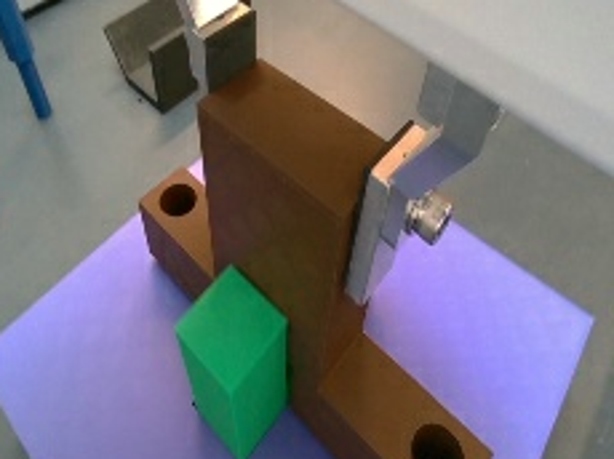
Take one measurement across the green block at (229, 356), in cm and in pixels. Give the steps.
Real span ≈ 5.9 cm
Edges: (186, 313), (283, 409)
Span in pixels = sqrt((283 - 186)^2 + (409 - 313)^2) = 136 px
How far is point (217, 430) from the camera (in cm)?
18.5
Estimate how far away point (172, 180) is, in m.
0.24
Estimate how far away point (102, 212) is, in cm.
33.8
